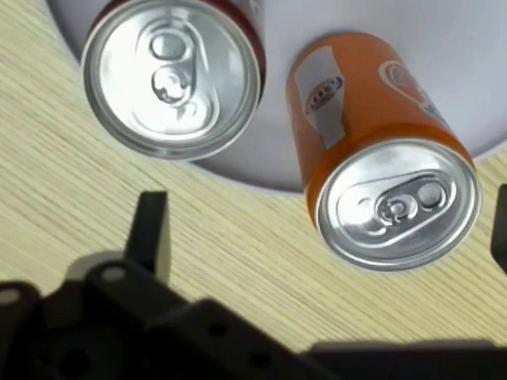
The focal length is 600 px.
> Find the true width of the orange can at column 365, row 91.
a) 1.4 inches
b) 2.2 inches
b
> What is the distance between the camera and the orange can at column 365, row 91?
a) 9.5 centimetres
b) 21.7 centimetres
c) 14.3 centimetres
b
